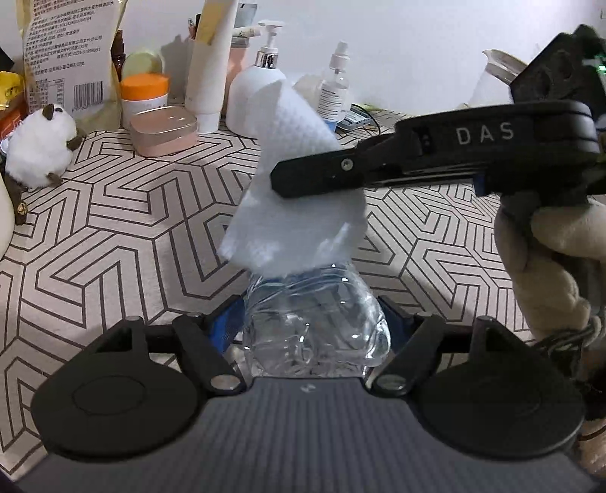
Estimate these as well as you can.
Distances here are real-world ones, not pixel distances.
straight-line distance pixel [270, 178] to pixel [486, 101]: 43.6cm
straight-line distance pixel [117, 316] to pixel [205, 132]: 24.1cm
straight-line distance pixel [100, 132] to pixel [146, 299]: 25.6cm
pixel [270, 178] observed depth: 12.5cm
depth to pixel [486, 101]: 35.6cm
